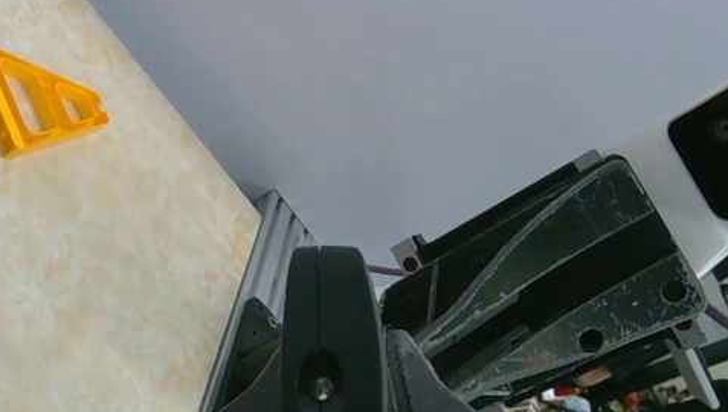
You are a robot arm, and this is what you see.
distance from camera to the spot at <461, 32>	30 inches
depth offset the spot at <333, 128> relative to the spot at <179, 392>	11 inches
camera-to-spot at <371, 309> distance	3 inches
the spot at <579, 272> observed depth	9 inches
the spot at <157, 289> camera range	23 inches
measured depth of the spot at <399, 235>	36 inches
